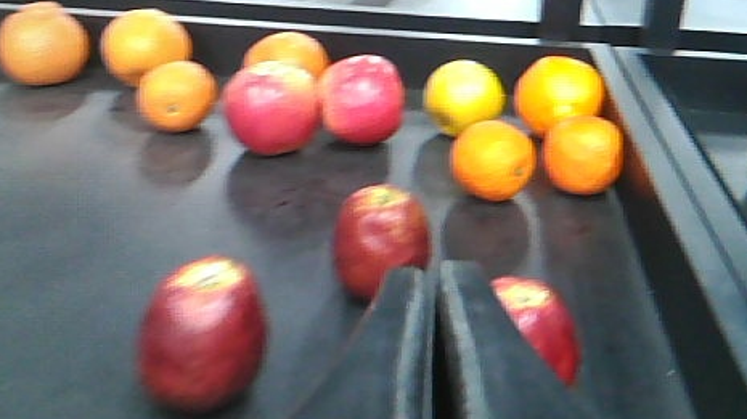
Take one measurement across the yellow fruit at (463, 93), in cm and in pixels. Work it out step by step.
True span ≈ 8.6 cm
Endpoints: (425, 110), (499, 78)
Span in pixels = √((499 - 425)² + (110 - 78)²) = 81 px
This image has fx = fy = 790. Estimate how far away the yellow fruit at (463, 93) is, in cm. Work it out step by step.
Depth = focal length × true span / span in pixels = 790 × 8.6 / 81 = 83.9 cm
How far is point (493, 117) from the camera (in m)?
0.857
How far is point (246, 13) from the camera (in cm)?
108.9
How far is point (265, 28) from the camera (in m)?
0.987
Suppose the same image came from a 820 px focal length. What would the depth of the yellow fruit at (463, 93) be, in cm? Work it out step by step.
Depth = focal length × true span / span in pixels = 820 × 8.6 / 81 = 87.1 cm
